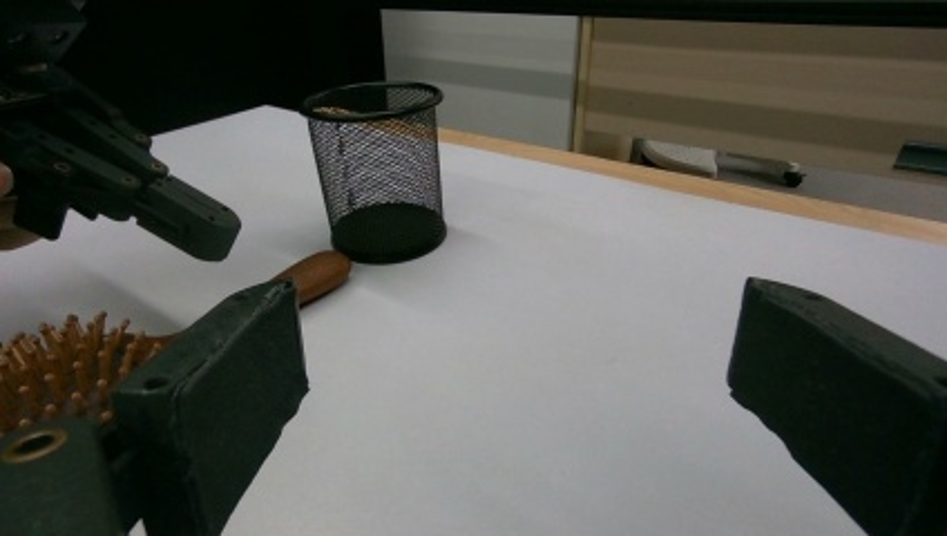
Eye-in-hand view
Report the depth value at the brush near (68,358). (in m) approximately 0.216 m
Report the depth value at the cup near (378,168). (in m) approximately 0.290 m
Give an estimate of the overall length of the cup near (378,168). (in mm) approximately 128 mm
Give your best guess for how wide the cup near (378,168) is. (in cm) approximately 7.4 cm
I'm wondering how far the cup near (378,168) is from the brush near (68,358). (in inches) approximately 7.0 in
